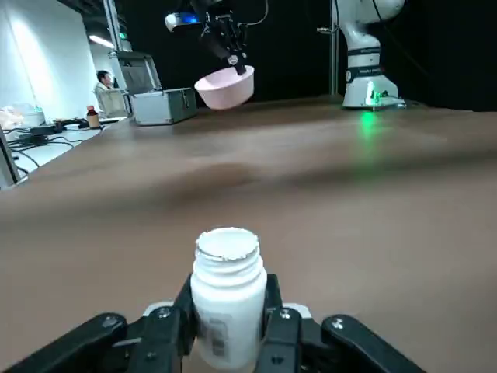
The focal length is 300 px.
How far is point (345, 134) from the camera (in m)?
0.74
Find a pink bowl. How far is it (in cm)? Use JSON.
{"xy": [223, 89], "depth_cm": 50.5}
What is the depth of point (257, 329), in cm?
12.5
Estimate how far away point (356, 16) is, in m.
1.02
